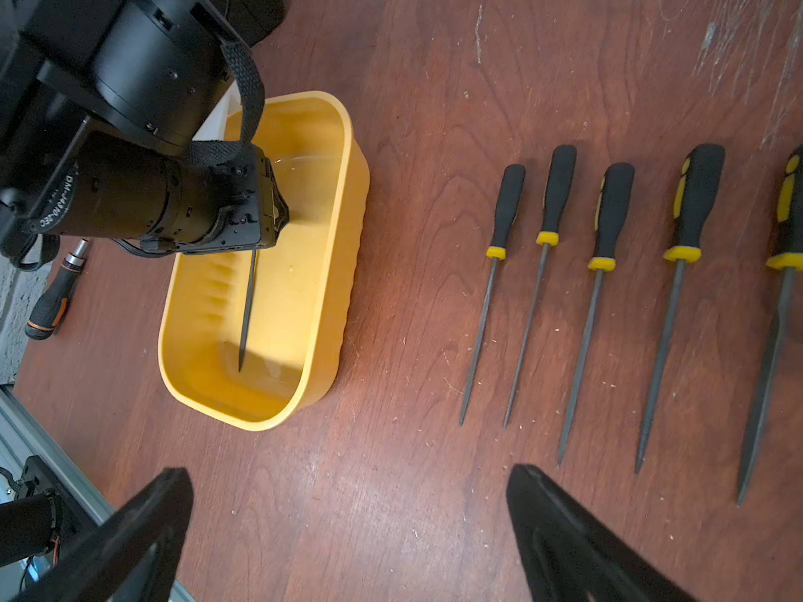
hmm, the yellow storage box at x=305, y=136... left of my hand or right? left
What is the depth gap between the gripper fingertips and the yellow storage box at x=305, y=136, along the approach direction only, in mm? 275 mm
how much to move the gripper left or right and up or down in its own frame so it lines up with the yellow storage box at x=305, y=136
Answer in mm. 45 mm left, 71 mm up
